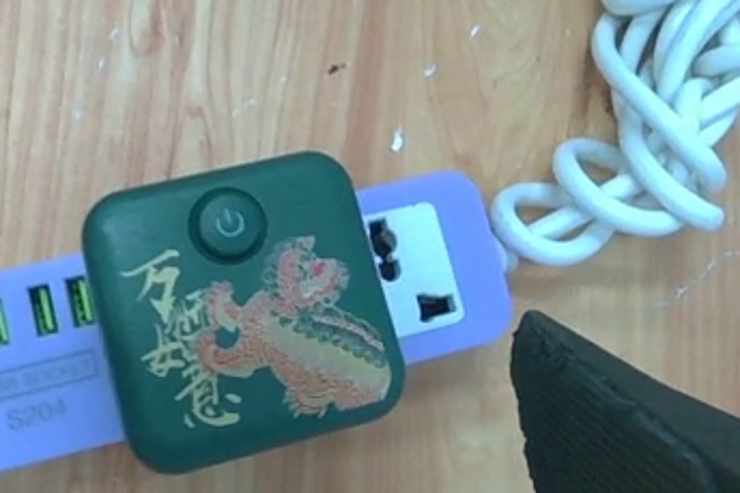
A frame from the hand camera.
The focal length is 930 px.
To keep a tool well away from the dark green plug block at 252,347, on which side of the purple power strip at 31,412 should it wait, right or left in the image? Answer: Left
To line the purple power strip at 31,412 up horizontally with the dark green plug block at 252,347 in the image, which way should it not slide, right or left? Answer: Left
